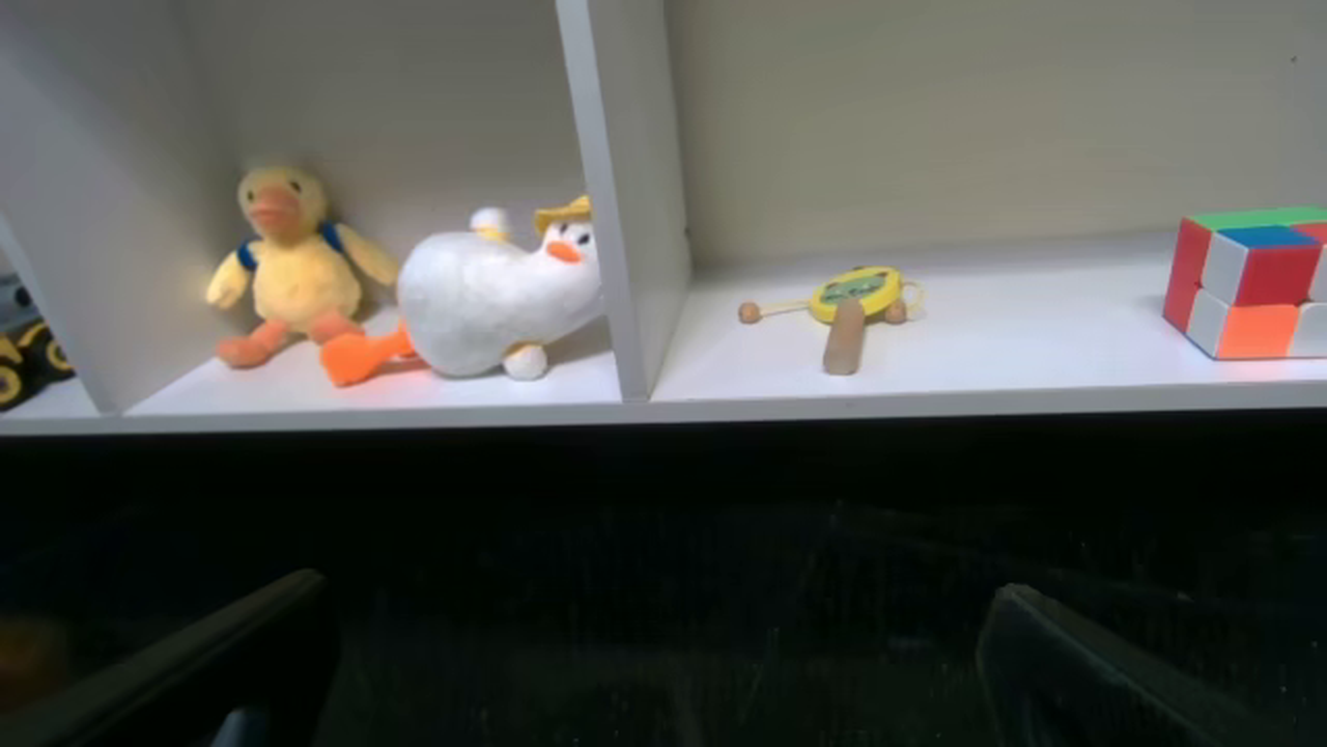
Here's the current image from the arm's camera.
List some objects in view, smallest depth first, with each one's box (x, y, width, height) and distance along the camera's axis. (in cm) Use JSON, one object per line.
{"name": "colorful puzzle cube", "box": [1163, 208, 164, 151], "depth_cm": 27.0}
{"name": "white plush duck", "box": [321, 197, 280, 189], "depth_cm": 33.8}
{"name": "yellow rattle drum", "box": [738, 266, 187, 110], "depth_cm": 36.0}
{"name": "yellow plush duck", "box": [205, 168, 195, 199], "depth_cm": 42.4}

